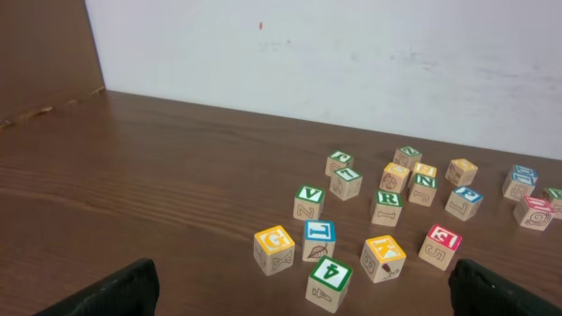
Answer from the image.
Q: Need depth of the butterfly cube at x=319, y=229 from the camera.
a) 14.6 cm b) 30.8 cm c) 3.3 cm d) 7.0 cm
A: b
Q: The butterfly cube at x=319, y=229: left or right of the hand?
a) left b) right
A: b
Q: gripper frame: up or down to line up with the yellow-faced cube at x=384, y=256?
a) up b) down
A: b
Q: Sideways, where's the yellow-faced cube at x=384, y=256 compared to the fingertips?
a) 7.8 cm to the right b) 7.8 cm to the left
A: a
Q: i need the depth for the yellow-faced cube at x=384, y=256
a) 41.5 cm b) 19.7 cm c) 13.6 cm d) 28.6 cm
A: d
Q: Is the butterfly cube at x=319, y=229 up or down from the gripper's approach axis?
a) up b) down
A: b
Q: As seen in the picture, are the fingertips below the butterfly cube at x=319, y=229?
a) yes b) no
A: a
